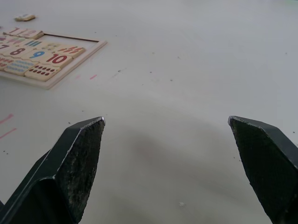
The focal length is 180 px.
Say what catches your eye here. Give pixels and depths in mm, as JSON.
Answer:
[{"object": "board", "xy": [70, 59], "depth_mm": 240}]

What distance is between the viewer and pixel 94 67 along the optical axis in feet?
0.755

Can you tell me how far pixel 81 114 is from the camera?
167 mm

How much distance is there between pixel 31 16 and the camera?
0.388 meters

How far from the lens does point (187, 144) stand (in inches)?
5.26

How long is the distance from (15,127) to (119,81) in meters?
0.107

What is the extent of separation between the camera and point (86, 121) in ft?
0.287

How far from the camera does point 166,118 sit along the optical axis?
158 millimetres

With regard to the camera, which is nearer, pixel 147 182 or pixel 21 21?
pixel 147 182

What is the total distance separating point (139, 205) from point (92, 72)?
0.554 ft

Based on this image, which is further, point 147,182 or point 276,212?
point 147,182

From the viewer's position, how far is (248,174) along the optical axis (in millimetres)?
83

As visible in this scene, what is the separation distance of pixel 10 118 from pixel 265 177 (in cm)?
20.2

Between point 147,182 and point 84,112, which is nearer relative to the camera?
point 147,182

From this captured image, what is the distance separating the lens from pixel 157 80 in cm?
20.2

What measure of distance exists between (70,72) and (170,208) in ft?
0.630

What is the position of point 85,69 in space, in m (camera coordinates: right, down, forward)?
(-0.079, -0.052, 0.228)

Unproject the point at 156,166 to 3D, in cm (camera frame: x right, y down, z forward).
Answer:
(0.5, 3.7, 12.2)
